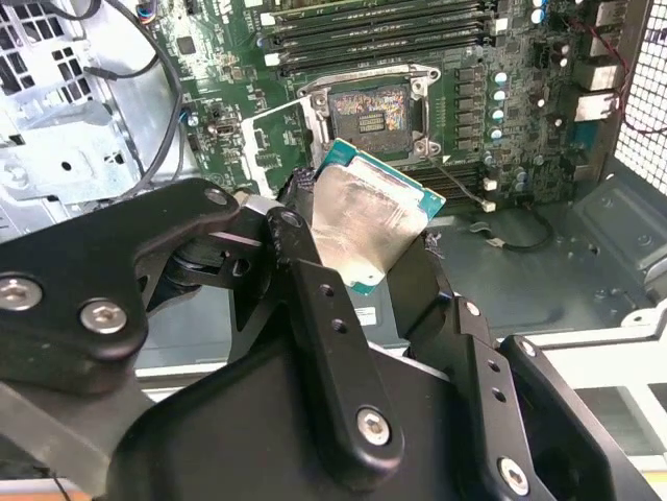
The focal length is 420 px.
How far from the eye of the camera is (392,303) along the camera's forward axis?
0.14m

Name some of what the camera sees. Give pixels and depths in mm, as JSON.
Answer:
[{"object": "thin locking lever", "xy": [465, 190], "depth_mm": 338}, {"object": "cpu cover", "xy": [276, 142], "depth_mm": 323}]

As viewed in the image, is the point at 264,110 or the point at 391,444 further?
the point at 264,110

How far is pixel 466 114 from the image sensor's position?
0.986ft

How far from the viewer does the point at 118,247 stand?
74 mm

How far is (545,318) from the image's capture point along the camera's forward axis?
24.9 cm

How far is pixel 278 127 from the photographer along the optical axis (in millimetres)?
316

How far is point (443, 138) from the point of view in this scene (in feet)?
1.04

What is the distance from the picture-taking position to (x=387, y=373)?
0.08 m

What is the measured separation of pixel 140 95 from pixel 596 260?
1.143ft

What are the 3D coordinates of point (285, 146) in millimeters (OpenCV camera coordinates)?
(-36, -80, 325)

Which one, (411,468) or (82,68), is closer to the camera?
(411,468)

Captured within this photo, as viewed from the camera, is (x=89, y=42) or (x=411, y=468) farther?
(x=89, y=42)

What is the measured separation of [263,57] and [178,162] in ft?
0.38

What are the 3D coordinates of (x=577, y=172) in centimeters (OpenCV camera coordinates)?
(18.4, -5.7, 30.6)

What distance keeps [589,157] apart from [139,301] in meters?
0.34

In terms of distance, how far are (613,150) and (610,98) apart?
0.119 ft

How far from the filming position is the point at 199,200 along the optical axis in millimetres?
99
